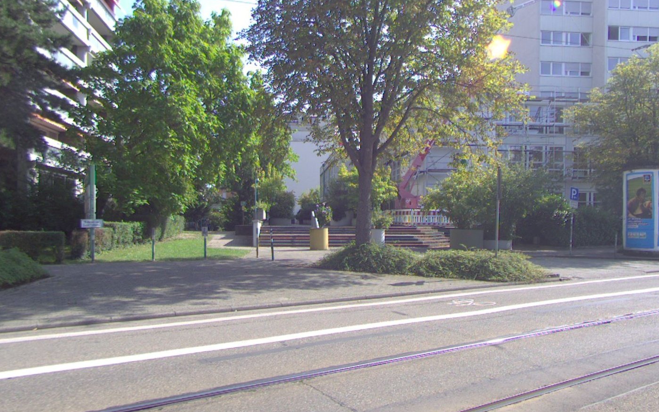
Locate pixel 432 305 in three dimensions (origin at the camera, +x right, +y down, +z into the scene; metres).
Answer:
(1.83, 1.72, 8.33)

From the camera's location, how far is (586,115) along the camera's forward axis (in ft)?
79.1

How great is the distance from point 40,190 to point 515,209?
2268 centimetres

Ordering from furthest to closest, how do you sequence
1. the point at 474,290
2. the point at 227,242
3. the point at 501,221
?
the point at 501,221 > the point at 227,242 > the point at 474,290

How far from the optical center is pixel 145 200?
77.9ft

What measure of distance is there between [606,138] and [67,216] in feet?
87.1

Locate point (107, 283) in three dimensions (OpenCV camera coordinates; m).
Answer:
(-4.74, 1.59, 9.69)

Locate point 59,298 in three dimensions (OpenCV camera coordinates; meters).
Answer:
(-4.84, 1.59, 8.11)

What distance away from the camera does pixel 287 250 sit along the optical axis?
18.2m

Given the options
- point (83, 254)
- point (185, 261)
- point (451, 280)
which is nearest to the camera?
point (451, 280)

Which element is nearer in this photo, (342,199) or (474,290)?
(474,290)

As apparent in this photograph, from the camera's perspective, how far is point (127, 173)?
774 inches

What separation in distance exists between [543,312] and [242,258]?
30.6ft

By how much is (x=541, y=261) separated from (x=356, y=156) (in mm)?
7729

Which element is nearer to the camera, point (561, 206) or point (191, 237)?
point (191, 237)

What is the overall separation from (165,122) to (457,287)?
591 inches

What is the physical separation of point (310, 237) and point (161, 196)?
24.6ft

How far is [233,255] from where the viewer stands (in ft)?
51.1

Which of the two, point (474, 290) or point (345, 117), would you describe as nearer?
point (474, 290)

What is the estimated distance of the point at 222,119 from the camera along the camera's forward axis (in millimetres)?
22814

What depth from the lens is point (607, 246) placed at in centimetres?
2543

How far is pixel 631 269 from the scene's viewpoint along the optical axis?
15.2 m

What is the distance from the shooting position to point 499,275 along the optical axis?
41.4 feet
